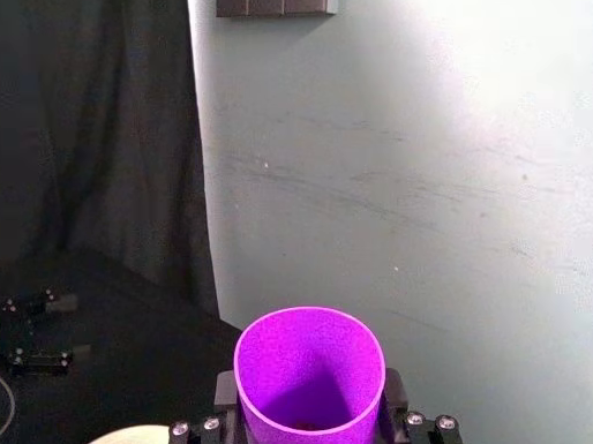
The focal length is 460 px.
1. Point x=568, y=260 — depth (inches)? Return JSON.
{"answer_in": 25.9}
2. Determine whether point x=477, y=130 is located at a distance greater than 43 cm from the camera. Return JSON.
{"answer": true}
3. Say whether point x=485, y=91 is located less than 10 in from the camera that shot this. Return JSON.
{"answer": false}
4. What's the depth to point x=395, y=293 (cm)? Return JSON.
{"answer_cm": 84.5}
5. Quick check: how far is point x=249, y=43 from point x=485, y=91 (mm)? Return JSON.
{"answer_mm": 470}
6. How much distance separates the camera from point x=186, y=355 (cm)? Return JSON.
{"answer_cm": 62.8}
